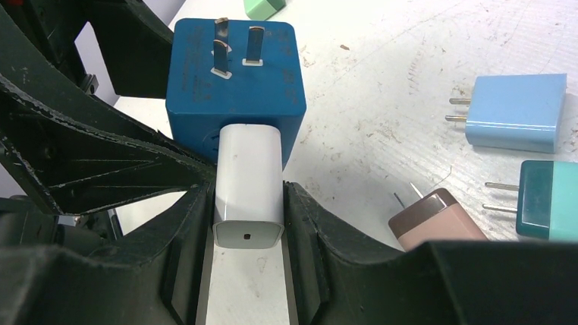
Is the width of the white plug at (248,213) shorter than 6 centimeters?

Yes.

If the robot picked up the dark blue cube socket at (212,102) and carried it over to the white plug at (248,213), would it move up or down in the image?

Down.

